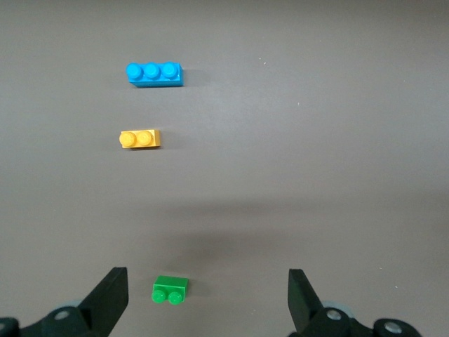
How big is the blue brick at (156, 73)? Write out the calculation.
Physical size ~ 9.6 cm
Edges: (128, 75), (182, 73)
Apparent size = sqrt((182 - 128)**2 + (75 - 73)**2) = 54 px
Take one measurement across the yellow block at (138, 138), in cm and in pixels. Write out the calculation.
Physical size ~ 7.2 cm
Edges: (119, 140), (159, 137)
Apparent size = sqrt((159 - 119)**2 + (140 - 137)**2) = 40 px
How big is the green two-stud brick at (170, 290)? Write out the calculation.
Physical size ~ 6.4 cm
Edges: (153, 288), (186, 292)
Apparent size = sqrt((186 - 153)**2 + (292 - 288)**2) = 33 px
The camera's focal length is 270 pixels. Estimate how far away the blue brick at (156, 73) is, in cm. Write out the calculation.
Distance from the camera = focal length * physical size / apparent size = 270 * 9.6 / 54 = 48.0 cm
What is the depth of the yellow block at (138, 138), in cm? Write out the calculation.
Distance from the camera = focal length * physical size / apparent size = 270 * 7.2 / 40 = 48.6 cm
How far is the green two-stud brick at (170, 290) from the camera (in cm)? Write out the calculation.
Distance from the camera = focal length * physical size / apparent size = 270 * 6.4 / 33 = 52.4 cm
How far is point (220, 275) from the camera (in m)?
0.563
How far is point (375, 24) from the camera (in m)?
0.518
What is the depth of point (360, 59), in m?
0.523
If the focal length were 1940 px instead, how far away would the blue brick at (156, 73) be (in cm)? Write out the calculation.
Distance from the camera = focal length * physical size / apparent size = 1940 * 9.6 / 54 = 344.9 cm
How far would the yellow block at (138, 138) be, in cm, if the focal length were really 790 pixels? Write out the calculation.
Distance from the camera = focal length * physical size / apparent size = 790 * 7.2 / 40 = 142.2 cm
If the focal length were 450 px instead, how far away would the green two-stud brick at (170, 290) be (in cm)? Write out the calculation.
Distance from the camera = focal length * physical size / apparent size = 450 * 6.4 / 33 = 87.3 cm
